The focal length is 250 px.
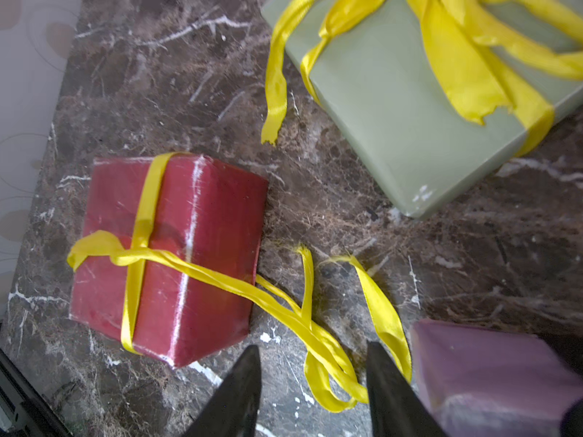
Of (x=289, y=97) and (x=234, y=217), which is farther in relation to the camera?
(x=289, y=97)

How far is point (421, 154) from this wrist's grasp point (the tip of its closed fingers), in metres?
0.099

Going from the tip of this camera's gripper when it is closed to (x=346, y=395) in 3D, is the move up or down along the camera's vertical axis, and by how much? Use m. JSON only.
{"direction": "down", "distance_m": 0.074}

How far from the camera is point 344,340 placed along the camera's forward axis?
0.611ft

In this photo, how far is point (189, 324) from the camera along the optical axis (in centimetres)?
16.8

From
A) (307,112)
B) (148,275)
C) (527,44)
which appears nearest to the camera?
(527,44)

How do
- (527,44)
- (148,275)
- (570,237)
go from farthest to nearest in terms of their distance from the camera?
(148,275), (570,237), (527,44)

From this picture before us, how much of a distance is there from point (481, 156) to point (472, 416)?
9.8 centimetres

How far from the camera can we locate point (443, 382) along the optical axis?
9.5 cm

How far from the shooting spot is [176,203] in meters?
0.174

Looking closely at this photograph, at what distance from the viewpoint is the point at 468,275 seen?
152 mm

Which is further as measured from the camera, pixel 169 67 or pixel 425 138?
pixel 169 67

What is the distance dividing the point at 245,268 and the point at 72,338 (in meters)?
0.317

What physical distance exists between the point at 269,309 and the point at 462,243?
138 mm

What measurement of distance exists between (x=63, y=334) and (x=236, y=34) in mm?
435

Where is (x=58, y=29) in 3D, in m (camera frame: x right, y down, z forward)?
(-0.429, -0.328, 0.491)

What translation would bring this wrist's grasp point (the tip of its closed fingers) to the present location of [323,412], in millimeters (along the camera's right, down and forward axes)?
(16, 90, 94)

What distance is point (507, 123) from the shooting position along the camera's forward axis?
10.0 centimetres

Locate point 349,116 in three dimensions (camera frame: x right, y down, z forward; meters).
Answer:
(0.033, -0.054, 0.135)

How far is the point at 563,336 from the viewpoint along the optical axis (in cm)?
12.4

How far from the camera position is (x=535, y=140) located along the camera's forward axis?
106 millimetres

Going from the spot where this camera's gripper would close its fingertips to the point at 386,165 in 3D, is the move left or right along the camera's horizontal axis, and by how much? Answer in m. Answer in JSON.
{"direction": "right", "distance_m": 0.041}

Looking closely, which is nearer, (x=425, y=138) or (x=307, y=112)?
(x=425, y=138)

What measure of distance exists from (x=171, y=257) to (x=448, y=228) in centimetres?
18.5

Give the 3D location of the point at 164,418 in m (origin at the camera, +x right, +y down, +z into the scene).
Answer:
(-0.129, 0.192, 0.266)

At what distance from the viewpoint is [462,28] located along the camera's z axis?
102 millimetres

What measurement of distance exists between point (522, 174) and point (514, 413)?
13.1 cm
